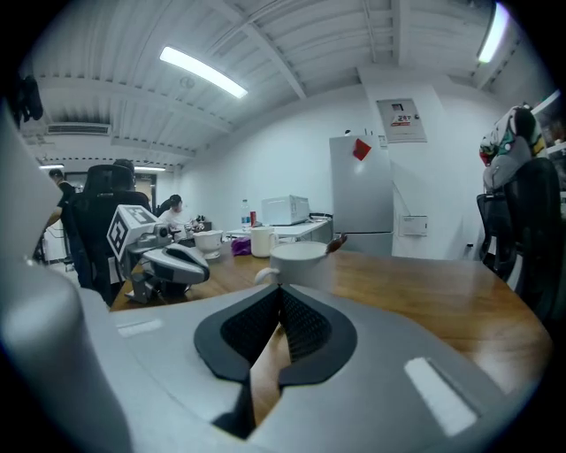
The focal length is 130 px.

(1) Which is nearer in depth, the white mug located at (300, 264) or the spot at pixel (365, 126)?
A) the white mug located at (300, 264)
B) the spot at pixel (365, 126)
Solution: A
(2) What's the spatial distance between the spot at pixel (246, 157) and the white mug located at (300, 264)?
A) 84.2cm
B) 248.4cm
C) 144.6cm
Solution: B
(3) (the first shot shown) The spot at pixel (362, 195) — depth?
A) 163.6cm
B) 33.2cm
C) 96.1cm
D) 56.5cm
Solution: C
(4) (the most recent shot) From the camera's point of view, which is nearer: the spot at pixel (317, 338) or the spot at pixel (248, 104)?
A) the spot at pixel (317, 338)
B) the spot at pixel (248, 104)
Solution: A
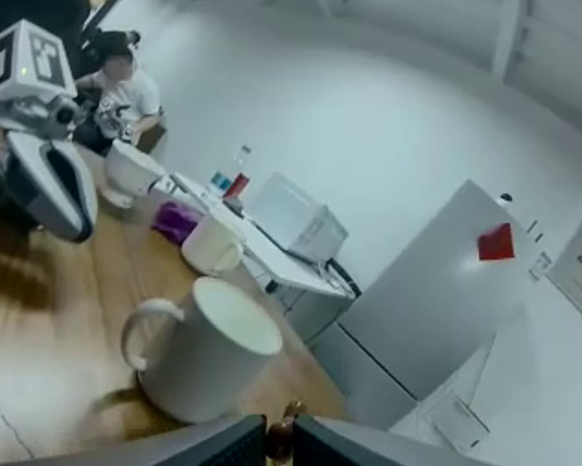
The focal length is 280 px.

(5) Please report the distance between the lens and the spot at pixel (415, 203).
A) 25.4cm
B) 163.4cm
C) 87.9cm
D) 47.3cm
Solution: B
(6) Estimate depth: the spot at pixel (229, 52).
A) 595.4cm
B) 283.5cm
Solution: B
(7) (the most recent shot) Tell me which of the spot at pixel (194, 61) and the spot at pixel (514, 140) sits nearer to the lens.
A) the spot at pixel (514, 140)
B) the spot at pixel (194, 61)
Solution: A
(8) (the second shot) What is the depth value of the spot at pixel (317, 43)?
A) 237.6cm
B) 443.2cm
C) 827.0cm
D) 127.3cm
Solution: A
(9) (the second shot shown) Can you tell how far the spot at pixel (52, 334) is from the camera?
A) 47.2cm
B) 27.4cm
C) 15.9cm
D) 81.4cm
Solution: C
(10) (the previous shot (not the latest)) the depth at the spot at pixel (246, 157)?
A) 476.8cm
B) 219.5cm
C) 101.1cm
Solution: B
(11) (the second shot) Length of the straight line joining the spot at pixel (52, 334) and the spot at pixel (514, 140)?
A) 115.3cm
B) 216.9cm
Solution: B
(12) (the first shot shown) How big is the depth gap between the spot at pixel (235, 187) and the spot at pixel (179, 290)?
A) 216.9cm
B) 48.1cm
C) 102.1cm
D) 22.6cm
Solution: A
